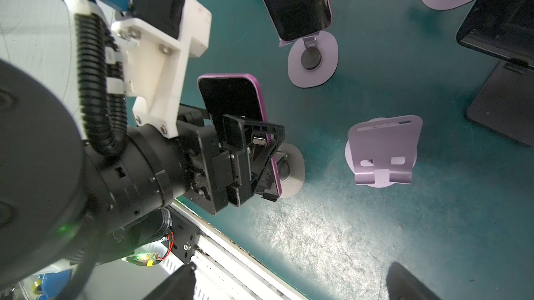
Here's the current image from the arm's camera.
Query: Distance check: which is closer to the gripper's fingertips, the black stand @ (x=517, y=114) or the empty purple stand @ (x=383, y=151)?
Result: the empty purple stand
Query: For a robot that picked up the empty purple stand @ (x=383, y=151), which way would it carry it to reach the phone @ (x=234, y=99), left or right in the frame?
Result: left
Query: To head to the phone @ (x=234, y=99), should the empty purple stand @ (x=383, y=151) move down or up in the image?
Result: up
